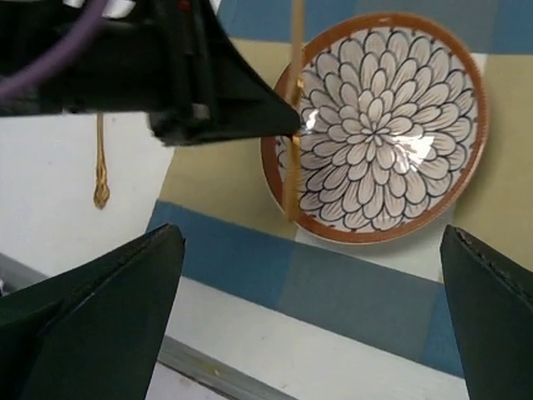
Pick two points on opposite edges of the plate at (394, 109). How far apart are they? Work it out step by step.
Actual span ≈ 19.9 cm
Edges: (390, 238), (395, 12)
Span in pixels = √((395 - 390)² + (238 - 12)²) = 226 px
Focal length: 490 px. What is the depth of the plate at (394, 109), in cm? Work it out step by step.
Distance from the camera = focal length · actual span / span in pixels = 490 · 19.9 / 226 = 43.1 cm
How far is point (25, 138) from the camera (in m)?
0.68
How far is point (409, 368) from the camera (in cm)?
38.6
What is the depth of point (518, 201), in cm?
37.7
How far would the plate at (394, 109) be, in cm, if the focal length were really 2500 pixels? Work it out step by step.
Distance from the camera = focal length · actual span / span in pixels = 2500 · 19.9 / 226 = 220.1 cm
